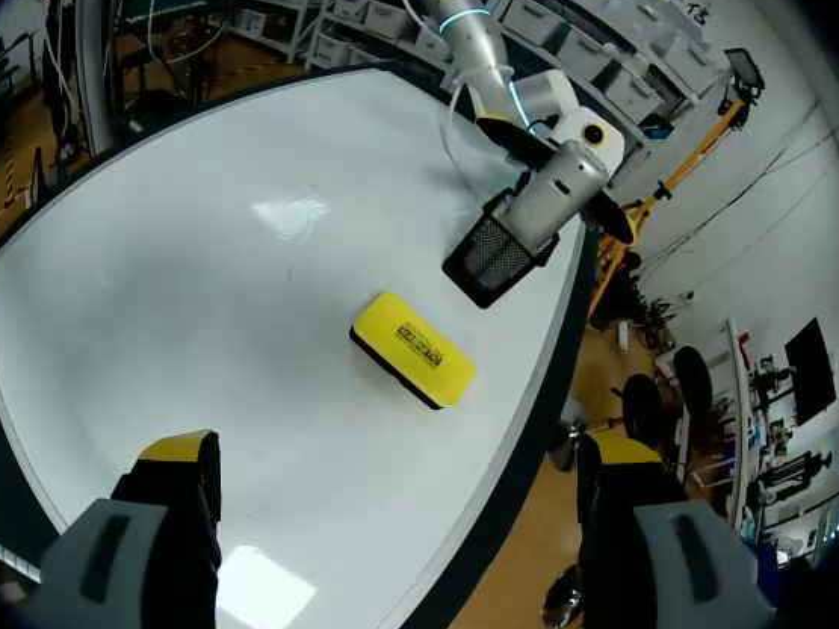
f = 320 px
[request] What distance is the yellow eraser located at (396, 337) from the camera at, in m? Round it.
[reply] I'd say 0.27m.
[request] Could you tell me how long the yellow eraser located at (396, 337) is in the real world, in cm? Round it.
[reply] Roughly 11cm.
